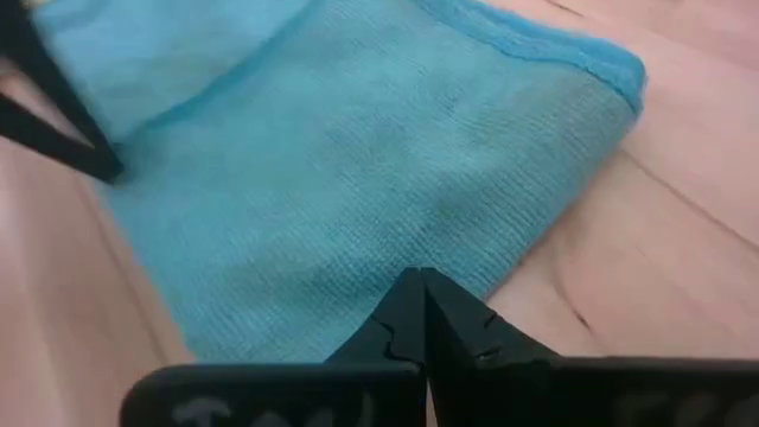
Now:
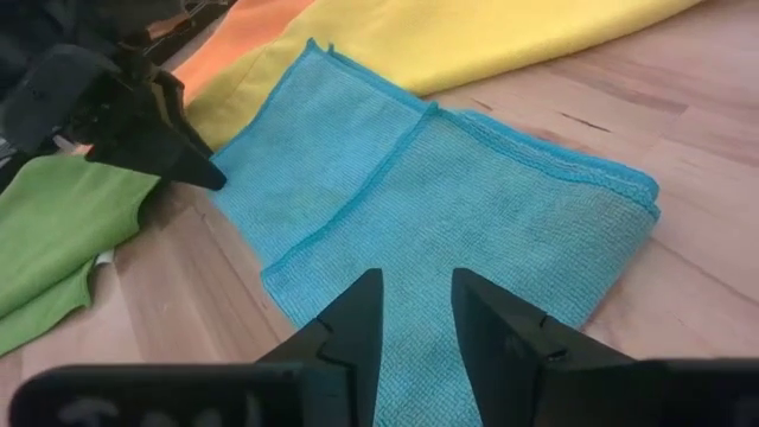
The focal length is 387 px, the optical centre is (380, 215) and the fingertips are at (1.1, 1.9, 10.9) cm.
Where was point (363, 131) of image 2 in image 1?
out of view
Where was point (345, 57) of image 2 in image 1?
out of view
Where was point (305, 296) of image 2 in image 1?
[151, 194]
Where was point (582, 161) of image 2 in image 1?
[551, 37]
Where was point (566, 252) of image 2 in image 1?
[511, 156]
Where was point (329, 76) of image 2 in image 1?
out of view
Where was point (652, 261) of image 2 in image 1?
[618, 181]
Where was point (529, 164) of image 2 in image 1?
[479, 38]
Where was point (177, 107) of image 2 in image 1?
out of view
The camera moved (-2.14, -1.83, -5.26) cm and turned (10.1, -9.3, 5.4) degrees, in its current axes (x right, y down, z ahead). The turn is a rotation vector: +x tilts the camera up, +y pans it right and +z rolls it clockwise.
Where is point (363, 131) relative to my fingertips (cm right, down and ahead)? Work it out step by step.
Same point in image 1: out of view, so can't triangulate
Estimated depth ≈ 26.7 cm
Right of the camera = (x − centre x) × depth ÷ focal length = (363 − 380) × 26.7 ÷ 387 = -1.2 cm
Down from the camera = (y − centre y) × depth ÷ focal length = (131 − 215) × 26.7 ÷ 387 = -5.8 cm
From the fingertips = (right, down, depth) − fingertips = (-1.2, -5.8, 26.7) − (1.1, 1.9, 10.9) = (-2.3, -7.7, 15.8) cm
Between the fingers? no
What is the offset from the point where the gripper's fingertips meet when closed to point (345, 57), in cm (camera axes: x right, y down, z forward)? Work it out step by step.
Same point in image 1: out of view, so can't triangulate
Estimated depth ≈ 30.4 cm
Right of the camera = (x − centre x) × depth ÷ focal length = (345 − 380) × 30.4 ÷ 387 = -2.7 cm
Down from the camera = (y − centre y) × depth ÷ focal length = (57 − 215) × 30.4 ÷ 387 = -12.4 cm
From the fingertips = (right, down, depth) − fingertips = (-2.7, -12.4, 30.4) − (1.1, 1.9, 10.9) = (-3.8, -14.3, 19.5) cm
Between the fingers? no
